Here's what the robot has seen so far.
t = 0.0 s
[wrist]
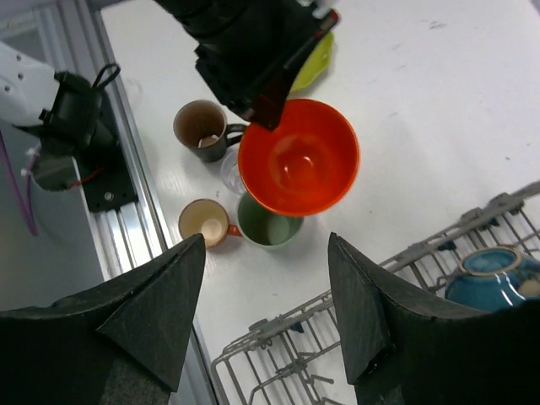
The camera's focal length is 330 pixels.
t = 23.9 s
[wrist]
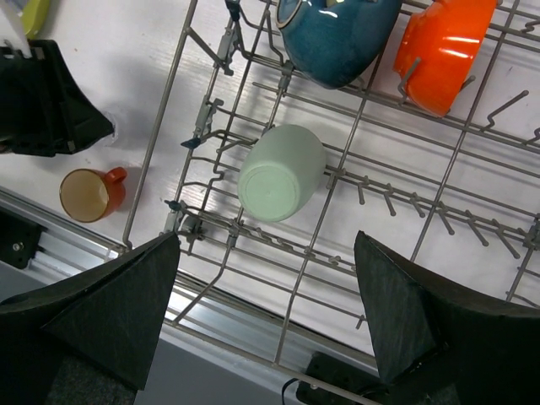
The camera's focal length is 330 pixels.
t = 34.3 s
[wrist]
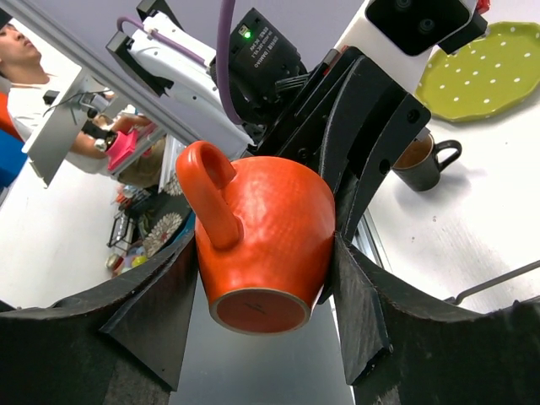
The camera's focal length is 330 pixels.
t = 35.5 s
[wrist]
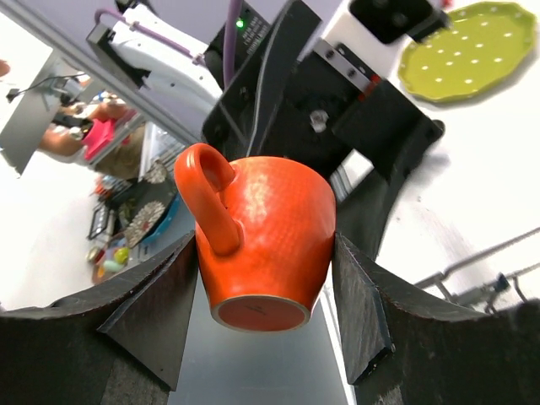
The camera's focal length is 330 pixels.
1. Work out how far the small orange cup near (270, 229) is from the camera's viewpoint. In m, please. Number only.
0.119
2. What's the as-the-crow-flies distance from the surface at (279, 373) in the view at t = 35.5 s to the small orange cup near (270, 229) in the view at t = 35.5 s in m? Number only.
0.431
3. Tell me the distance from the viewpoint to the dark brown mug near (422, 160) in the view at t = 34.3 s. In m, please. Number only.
0.440
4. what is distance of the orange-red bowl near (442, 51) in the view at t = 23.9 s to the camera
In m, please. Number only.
0.262
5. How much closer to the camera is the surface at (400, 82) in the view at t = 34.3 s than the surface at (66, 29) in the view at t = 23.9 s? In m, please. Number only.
0.229
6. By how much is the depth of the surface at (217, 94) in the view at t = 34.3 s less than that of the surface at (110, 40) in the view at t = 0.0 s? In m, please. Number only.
0.192
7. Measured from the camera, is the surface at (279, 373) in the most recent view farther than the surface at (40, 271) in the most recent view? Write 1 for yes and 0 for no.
0
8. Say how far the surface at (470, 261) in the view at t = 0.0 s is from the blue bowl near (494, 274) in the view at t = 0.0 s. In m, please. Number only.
0.037
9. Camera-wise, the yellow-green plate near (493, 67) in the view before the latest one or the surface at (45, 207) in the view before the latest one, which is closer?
yellow-green plate near (493, 67) in the view before the latest one
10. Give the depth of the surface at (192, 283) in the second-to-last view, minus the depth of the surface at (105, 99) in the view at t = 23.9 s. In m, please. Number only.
-0.303
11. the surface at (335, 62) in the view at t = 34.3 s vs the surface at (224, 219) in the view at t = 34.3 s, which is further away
surface at (335, 62) in the view at t = 34.3 s
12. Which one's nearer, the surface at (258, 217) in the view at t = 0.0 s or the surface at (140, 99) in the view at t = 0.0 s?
surface at (258, 217) in the view at t = 0.0 s
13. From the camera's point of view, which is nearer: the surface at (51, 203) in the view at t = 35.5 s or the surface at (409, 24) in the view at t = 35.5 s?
surface at (409, 24) in the view at t = 35.5 s
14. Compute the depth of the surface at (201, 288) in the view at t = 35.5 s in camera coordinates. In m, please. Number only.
0.656
